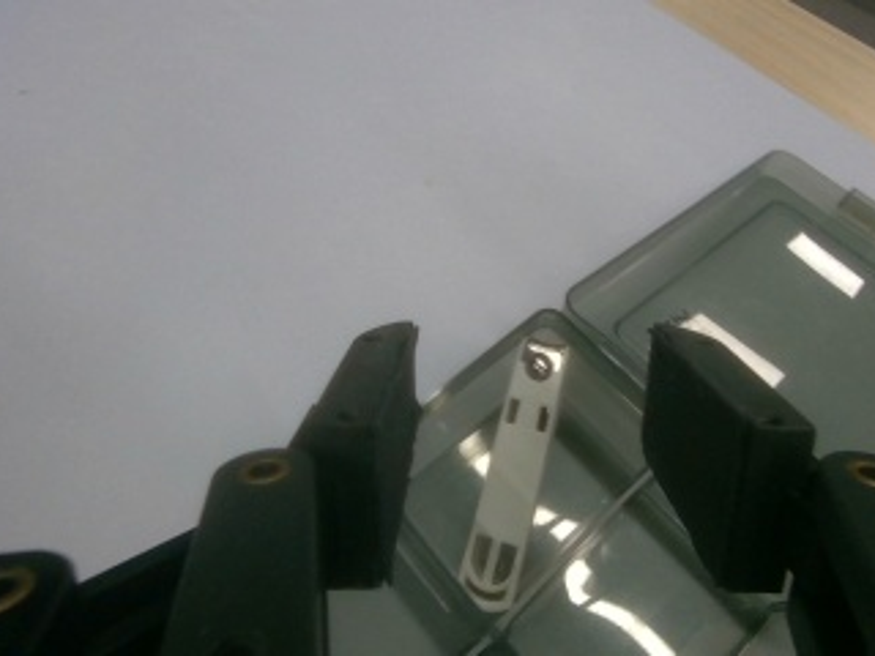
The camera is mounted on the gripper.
Judging by the image, how wide do you think the nail clipper at (515, 479) is in cm?
About 1.4 cm across.

What would a ruler say the nail clipper at (515, 479) is, lengthwise in cm?
Roughly 7.2 cm.

Checking: how far is the nail clipper at (515, 479) from my camera right now in cm?
It's roughly 15.6 cm from the lens.

